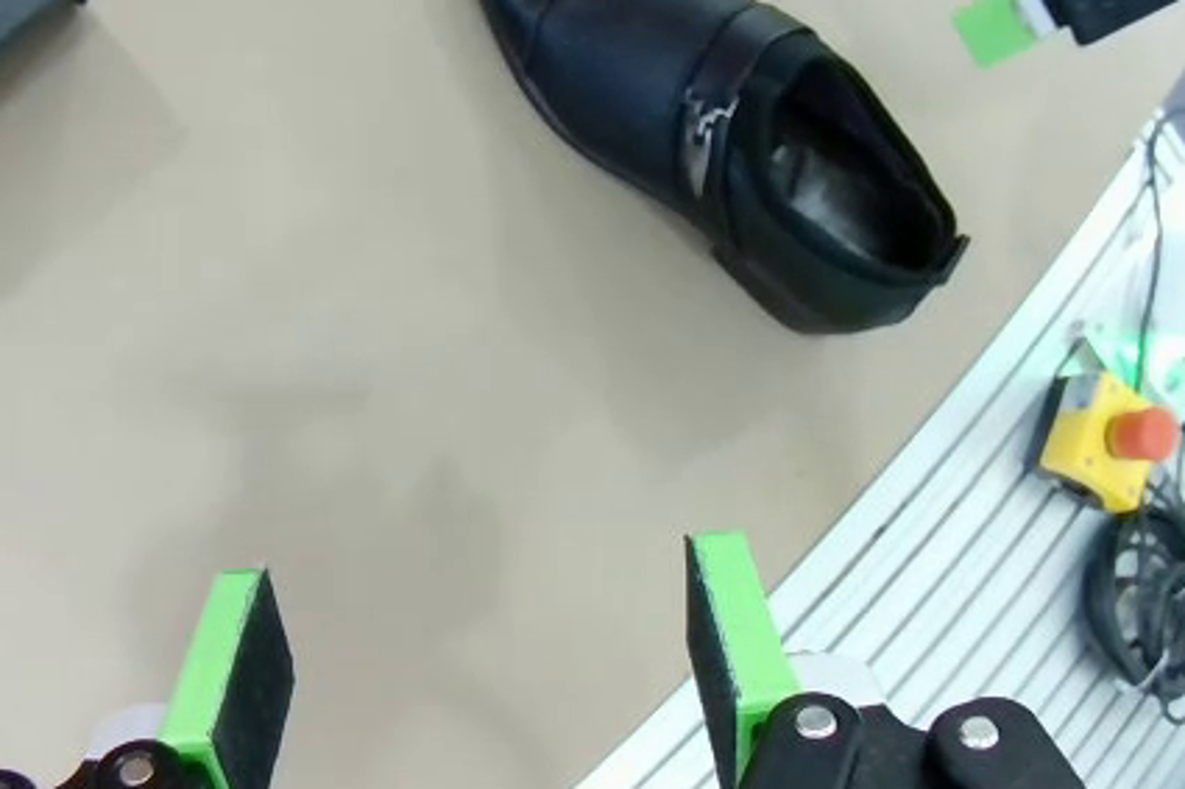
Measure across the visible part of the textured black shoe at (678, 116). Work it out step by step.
Real size ≈ 9.8 cm
Endpoints: (625, 180), (770, 6)
Size in the image = √((770 − 625)² + (180 − 6)²) = 226 px
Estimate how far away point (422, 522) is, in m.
0.423
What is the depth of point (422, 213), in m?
0.440
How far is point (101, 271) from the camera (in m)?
0.408
